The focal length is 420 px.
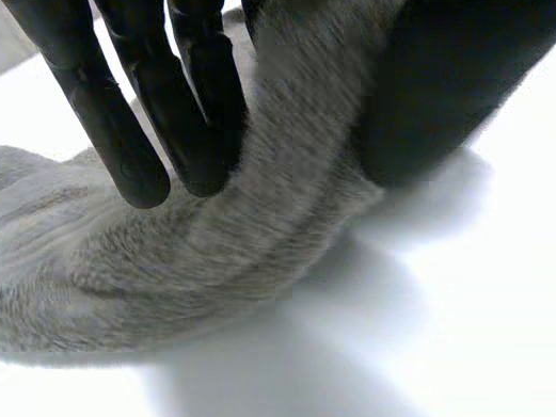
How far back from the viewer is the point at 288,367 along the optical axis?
22.1 centimetres

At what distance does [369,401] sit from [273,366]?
51 mm

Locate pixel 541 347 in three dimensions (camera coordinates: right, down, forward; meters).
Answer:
(0.126, 0.067, 0.206)

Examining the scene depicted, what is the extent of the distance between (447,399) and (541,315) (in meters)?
0.07

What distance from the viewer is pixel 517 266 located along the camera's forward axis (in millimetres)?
230

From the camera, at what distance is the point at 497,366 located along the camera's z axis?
20.5 cm

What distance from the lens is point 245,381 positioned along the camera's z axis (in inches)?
8.66

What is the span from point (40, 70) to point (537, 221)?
1.962 ft

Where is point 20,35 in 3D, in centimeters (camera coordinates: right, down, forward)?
(-40.5, -27.3, 63.2)

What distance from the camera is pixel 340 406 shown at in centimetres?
20.6

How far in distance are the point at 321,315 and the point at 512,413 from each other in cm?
9.7

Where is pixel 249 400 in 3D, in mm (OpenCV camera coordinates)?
(-15, 98, 215)

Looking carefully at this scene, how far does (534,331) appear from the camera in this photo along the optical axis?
211 millimetres

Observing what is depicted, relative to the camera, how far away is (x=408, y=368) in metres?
0.21

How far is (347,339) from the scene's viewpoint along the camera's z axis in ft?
0.74

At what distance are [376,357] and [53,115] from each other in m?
0.36

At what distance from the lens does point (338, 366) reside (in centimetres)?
21.7
